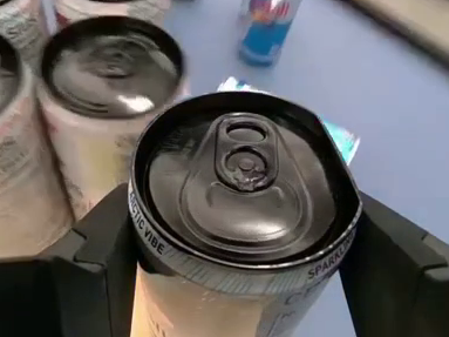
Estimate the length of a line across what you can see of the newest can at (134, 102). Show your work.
True size: about 5.1 cm
Edge pixels: (48, 130), (185, 86)
Size in the image = sqrt((185 - 48)^2 + (130 - 86)^2) = 144 px
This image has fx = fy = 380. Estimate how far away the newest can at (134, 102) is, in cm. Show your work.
Depth = focal length * true size / size in the image = 380 * 5.1 / 144 = 13.5 cm
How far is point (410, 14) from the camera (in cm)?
215.8
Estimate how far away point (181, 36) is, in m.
0.47
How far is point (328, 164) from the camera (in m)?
0.10
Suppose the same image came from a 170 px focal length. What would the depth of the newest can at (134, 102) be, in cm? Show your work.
Depth = focal length * true size / size in the image = 170 * 5.1 / 144 = 6.0 cm
